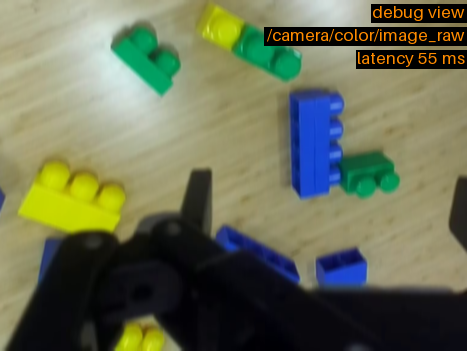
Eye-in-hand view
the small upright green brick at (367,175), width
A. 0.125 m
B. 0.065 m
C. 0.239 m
B
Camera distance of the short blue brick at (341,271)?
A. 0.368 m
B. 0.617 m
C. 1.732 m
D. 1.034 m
B
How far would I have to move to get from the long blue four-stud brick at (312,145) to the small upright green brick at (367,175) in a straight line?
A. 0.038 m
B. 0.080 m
B
